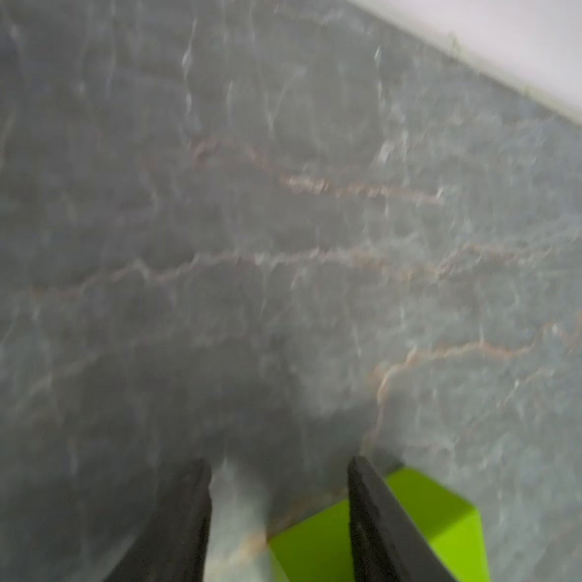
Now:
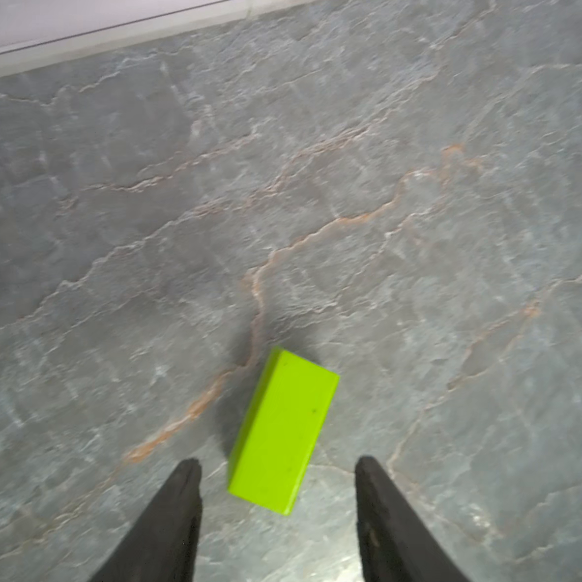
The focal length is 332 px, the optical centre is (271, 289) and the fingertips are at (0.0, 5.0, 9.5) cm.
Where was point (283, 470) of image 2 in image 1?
out of view
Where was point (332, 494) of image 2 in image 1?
out of view
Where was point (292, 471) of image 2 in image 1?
out of view
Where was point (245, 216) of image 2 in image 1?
[399, 291]
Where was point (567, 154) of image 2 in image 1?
out of view
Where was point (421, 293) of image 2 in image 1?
[525, 465]
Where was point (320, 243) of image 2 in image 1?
[459, 364]
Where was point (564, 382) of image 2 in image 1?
out of view
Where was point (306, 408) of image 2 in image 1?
out of view
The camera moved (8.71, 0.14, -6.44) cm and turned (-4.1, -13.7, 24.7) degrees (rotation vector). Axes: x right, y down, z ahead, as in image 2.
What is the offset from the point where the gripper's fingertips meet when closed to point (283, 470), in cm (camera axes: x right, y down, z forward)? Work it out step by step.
In image 1: out of view, so can't triangulate
Depth ≈ 14.3 cm
Right of the camera ≈ 0.5 cm
Down from the camera ≈ 7.3 cm
Offset = (right, down, depth) - fingertips = (0.5, 7.3, 14.3) - (0.0, 5.0, 9.5) = (0.5, 2.3, 4.8) cm
If I closed now, would that point be between the fingertips? no
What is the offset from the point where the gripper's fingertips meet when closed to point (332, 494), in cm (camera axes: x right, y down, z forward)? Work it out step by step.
In image 1: out of view, so can't triangulate
Depth ≈ 17.3 cm
Right of the camera ≈ 3.1 cm
Down from the camera ≈ 10.0 cm
Offset = (right, down, depth) - fingertips = (3.1, 10.0, 17.3) - (0.0, 5.0, 9.5) = (3.1, 5.0, 7.8) cm
If I closed now, would that point be between the fingertips? no
